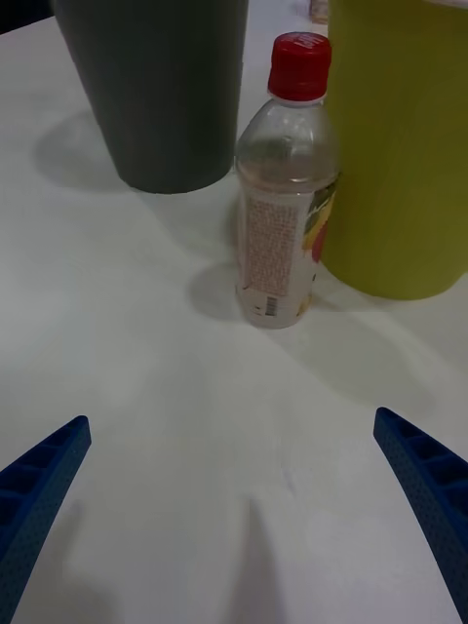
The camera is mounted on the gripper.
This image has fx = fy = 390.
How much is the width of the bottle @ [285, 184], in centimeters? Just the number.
5.8
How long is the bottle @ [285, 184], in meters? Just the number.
0.208
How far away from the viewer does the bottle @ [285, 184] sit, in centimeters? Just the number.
22.0
